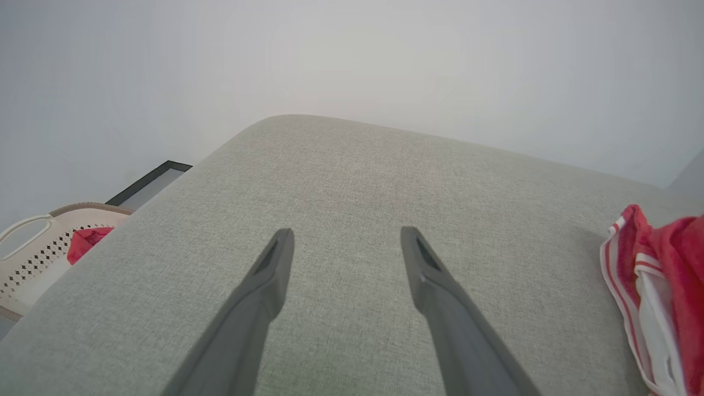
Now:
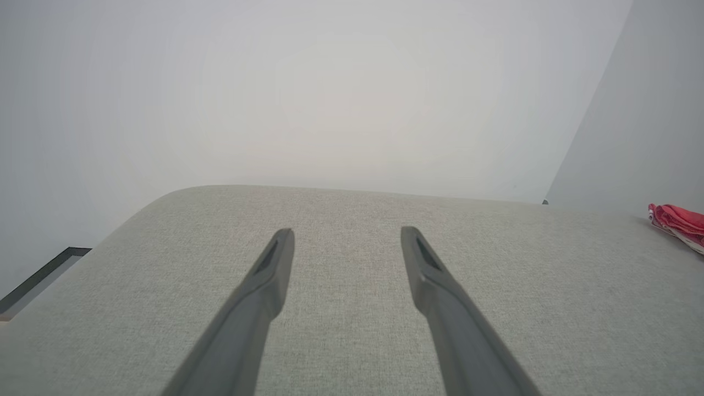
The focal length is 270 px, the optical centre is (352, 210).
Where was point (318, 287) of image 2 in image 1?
[430, 227]
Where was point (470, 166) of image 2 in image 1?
[589, 133]
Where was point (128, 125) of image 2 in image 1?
[231, 46]
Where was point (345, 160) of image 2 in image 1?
[443, 107]
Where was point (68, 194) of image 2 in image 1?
[172, 111]
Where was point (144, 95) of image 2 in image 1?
[249, 15]
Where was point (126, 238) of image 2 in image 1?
[237, 151]
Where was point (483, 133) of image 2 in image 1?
[618, 95]
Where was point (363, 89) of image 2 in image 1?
[483, 23]
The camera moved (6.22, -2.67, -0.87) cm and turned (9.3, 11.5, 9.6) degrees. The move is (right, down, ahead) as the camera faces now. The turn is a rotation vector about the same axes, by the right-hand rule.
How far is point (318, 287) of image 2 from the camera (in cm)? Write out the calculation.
Match in image 1: (430, 227)
Lens distortion: small
With the camera's turn undone = (430, 227) rotated by (-9.3, -11.5, -9.6) degrees = (380, 262)
Disparity in x = 380 - 318 = 62 px
Pixels from centre = 380 - 352 = 28 px
Depth = (focal length × move right - pixels from centre × move ahead) / disparity = (270 × 6.22 - 28 × (-0.87)) / 62 = (1679.4 - (-24.36)) / 62 = 1703.76 / 62 = 27.5 cm
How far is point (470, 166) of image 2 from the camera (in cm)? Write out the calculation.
Match in image 1: (589, 133)
Lens distortion: too large to triangulate
Depth by eye ≈ 69.1 cm
